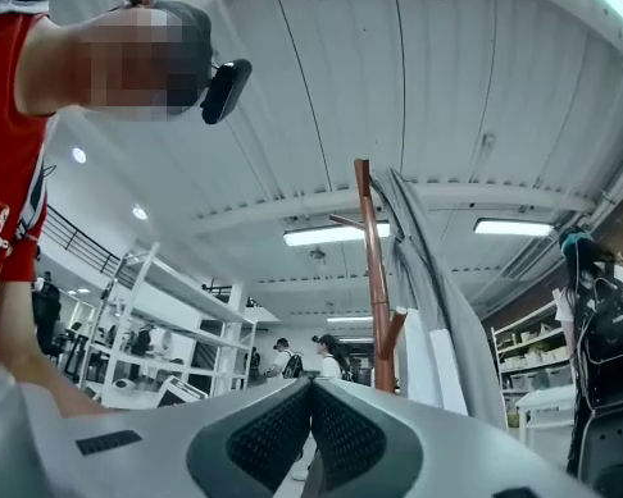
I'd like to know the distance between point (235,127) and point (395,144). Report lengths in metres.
1.37 m

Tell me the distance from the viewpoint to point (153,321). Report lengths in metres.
1.34 m

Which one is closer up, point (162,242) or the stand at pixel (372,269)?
The stand at pixel (372,269)

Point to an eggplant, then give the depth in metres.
This photo doesn't show any eggplant.

